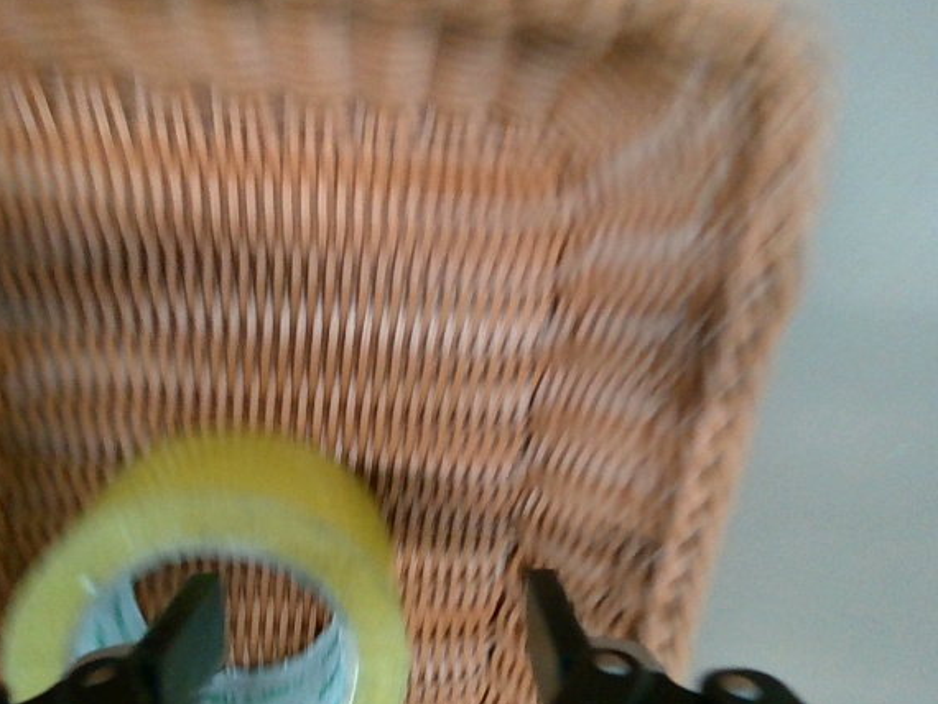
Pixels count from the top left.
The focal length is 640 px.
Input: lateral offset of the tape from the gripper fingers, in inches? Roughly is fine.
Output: 1 to the left
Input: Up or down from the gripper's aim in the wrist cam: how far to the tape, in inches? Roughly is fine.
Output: 1 up
